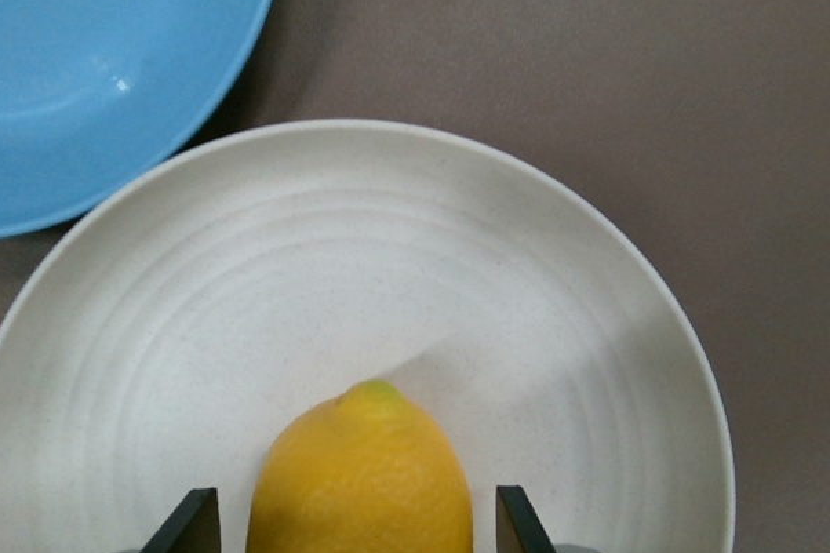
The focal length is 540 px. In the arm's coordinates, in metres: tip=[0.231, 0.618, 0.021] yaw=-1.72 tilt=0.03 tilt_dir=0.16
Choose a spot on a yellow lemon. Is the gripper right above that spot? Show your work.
Yellow lemon: at (359, 528)
Going straight down, the gripper lands at: (357, 501)
Gap right in the image ≈ 0.003 m
Gap up in the image ≈ 0.012 m, ignoring height (the point only appears below the landing spot because of the viewpoint)
Image right, in the arm's axes = (cos(yaw), sin(yaw)) = (cos(-1.72), sin(-1.72)) = (-0.149, -0.989)
Image up, in the arm's axes = (-sin(yaw), cos(yaw)) = (0.989, -0.149)
Move = gap right * image right + gap up * image up = 0.003 * (-0.149, -0.989) + 0.012 * (0.989, -0.149) = (0.011, -0.005) m
Target = tip + move = (0.231, 0.618) + (0.011, -0.005) = (0.242, 0.613) m
Length of the move = sqrt(0.011^2 + (-0.005)^2) = 0.012 m
Lined up (within 0.02 m)? 0.012 < 0.02, so yes
